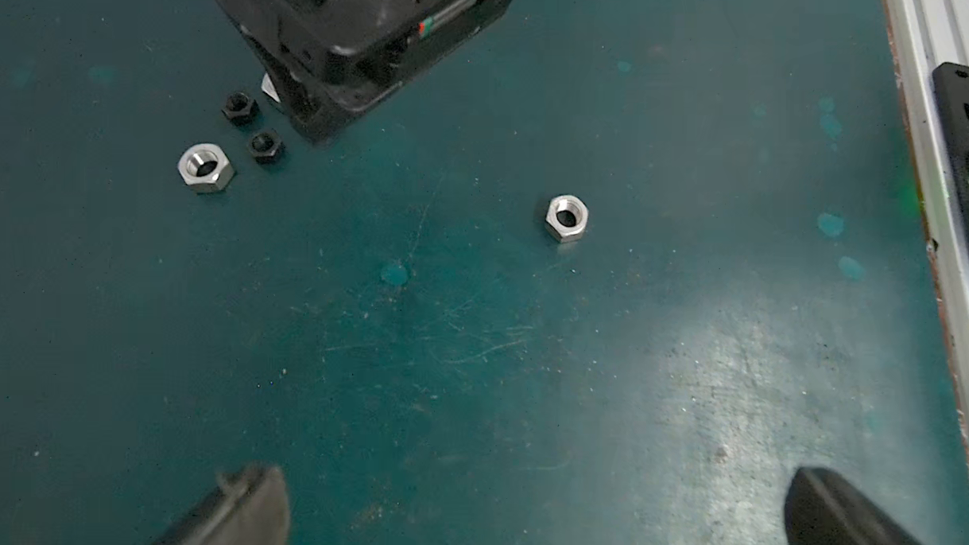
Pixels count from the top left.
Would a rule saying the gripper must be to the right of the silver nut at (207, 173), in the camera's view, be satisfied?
yes
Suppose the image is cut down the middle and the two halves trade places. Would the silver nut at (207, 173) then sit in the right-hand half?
yes
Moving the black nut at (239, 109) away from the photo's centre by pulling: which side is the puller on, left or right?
left
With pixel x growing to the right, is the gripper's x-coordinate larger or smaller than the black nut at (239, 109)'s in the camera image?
larger
